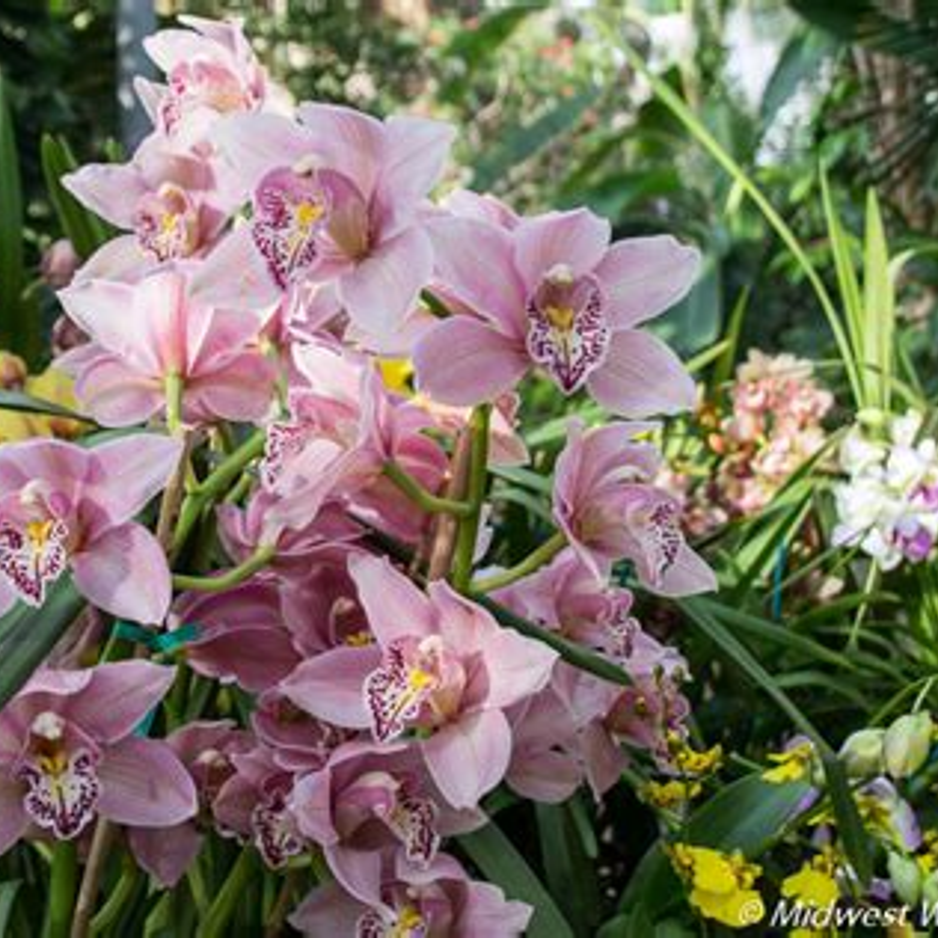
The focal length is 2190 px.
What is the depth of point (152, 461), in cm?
70.5
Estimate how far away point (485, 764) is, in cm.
70.2
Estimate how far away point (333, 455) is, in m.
0.718
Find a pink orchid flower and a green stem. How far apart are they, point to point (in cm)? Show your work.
Pink orchid flower: pixel (46, 770), depth ≈ 69.5 cm
Green stem: pixel (473, 500), depth ≈ 72.4 cm
Difference in the image plane ≈ 16.2 cm
Depth difference = 72.4 − 69.5 = 2.9 cm
Total distance = √(difference in the image plane² + depth difference²) = √(16.2² + 2.9²) = 16.5 cm
